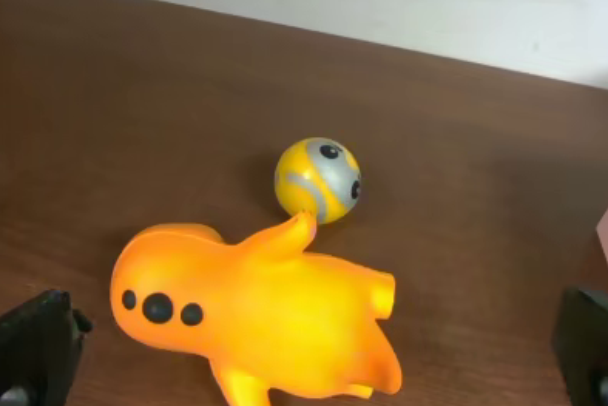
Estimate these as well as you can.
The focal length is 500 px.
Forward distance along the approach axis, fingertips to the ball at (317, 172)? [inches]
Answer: 7.7 inches.
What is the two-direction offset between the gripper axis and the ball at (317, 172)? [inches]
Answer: Left 0.1 inches, down 3.2 inches.
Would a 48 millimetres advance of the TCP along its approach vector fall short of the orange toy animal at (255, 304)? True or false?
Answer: True.
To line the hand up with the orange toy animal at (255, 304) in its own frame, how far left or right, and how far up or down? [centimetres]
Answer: Left 2.8 centimetres, down 8.7 centimetres.
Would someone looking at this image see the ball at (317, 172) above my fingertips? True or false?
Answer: True.
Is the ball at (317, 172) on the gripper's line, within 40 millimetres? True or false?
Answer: False.
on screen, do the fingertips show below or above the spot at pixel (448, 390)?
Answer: Above.
